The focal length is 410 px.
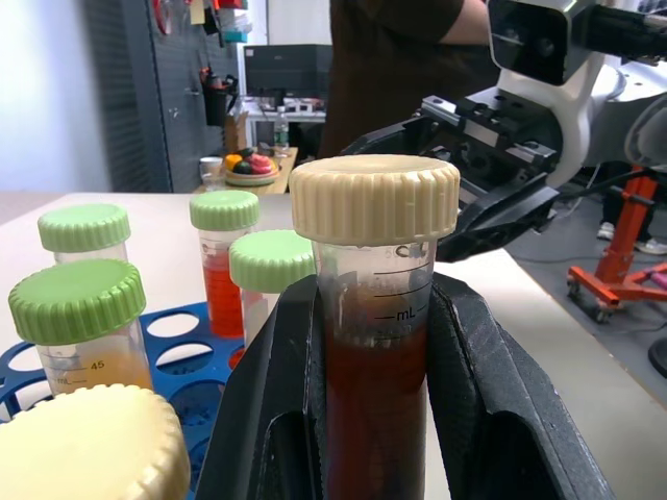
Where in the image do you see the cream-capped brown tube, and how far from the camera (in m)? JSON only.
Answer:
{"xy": [375, 345], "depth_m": 0.079}

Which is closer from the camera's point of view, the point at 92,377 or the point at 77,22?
the point at 92,377

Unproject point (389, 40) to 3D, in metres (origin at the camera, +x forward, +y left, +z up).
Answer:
(0.705, -0.097, 0.365)

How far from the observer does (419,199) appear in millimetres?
68

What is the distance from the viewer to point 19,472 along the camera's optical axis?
0.212ft

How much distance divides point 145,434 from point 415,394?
2.05 inches

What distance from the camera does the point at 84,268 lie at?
0.447 ft

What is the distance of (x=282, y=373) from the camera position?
6.4 cm

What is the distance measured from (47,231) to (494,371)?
0.18 m

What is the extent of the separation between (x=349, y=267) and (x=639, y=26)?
17.0cm

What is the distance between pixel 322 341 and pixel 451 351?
0.03 metres

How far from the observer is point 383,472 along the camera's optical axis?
3.42 inches

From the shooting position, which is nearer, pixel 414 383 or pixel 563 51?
pixel 414 383

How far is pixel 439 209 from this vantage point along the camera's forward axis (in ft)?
0.23

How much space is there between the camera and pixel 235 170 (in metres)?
1.33

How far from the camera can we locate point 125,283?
0.13 metres

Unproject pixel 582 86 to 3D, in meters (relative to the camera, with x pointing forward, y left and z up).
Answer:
(0.192, -0.118, 0.078)

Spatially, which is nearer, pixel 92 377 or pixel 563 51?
pixel 92 377
